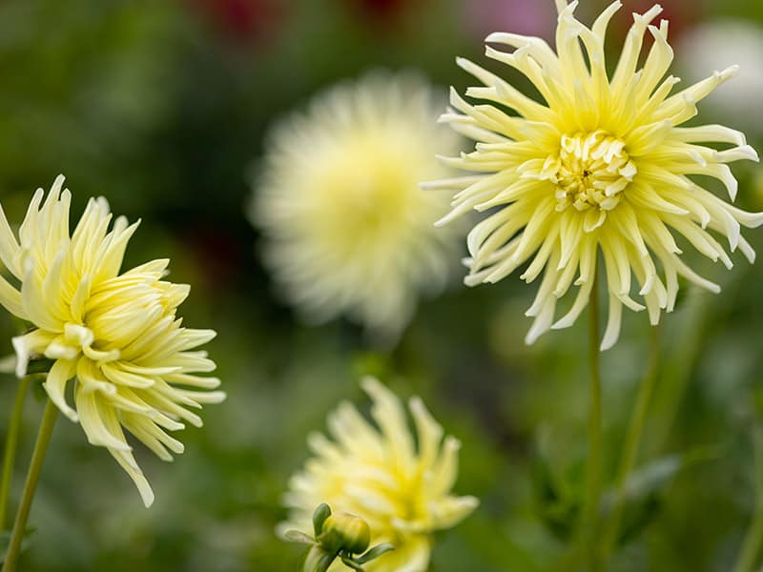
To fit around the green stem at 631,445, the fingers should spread 0.3 in.
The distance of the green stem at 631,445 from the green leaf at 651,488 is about 2.1 in.
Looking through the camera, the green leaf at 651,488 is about 32.2 in away.
